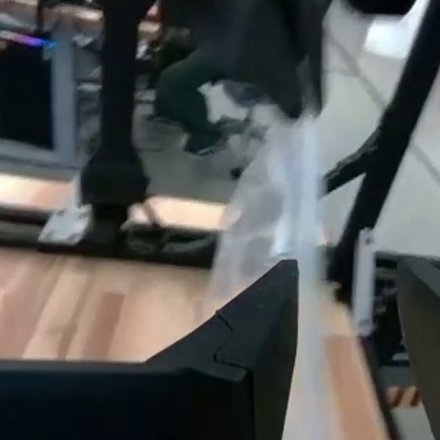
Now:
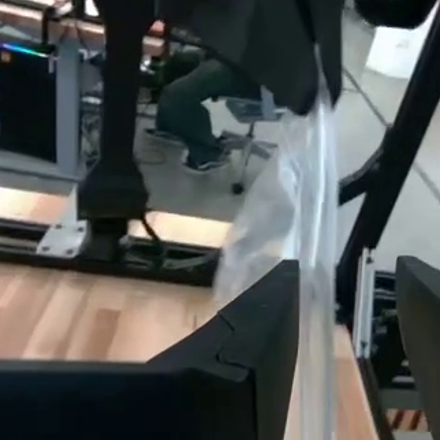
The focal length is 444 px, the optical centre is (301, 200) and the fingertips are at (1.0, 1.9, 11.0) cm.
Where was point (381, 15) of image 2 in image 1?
[372, 5]
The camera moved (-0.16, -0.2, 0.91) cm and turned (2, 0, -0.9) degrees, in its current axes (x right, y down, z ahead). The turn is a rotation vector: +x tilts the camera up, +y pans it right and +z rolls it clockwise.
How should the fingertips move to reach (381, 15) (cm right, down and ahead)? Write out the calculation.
Match in image 1: (372, 5)
Lens distortion: small
Corrected for the turn = (372, 5) rotated by (-2, 0, 0.9) degrees = (374, 24)
Parallax in y = 24 - 15 = 9 px, too small to triangulate
Depth by eye ≈ 20.7 cm
Right of the camera = (x - centre x) · depth / focal length = (381 - 301) · 20.7 / 444 = 3.7 cm
Down from the camera = (y - centre y) · depth / focal length = (15 - 200) · 20.7 / 444 = -8.6 cm
From the fingertips = (right, down, depth) - fingertips = (3.7, -8.6, 20.7) - (1.0, 1.9, 11.0) = (2.7, -10.5, 9.7) cm
Is that point where the fingertips would close? no
